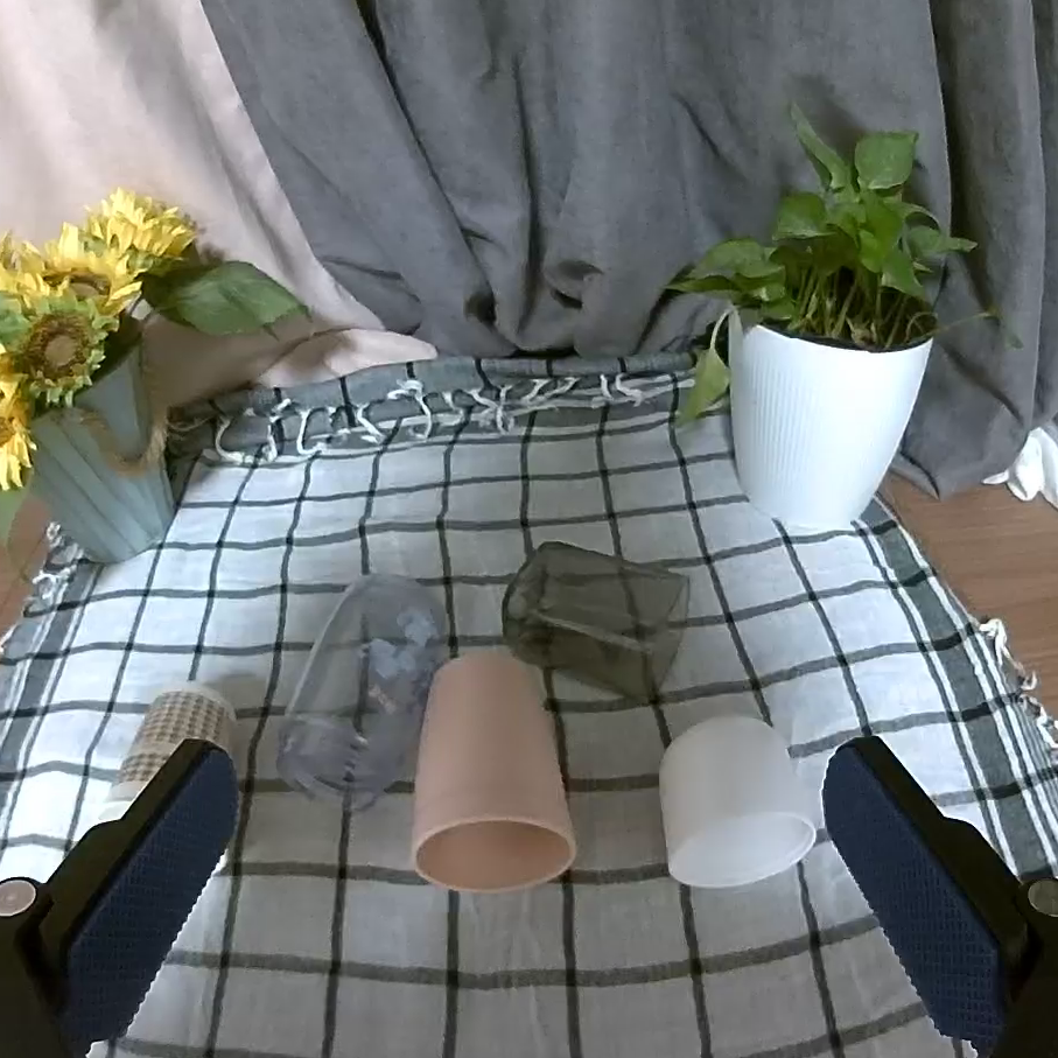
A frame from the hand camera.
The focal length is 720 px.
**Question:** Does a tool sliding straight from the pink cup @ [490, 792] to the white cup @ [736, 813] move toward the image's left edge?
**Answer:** No

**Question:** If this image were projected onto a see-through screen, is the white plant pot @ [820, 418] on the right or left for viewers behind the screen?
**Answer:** Left

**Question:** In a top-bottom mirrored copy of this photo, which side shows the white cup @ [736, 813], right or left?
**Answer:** Right

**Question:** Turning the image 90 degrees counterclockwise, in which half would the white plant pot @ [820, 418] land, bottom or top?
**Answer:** Top

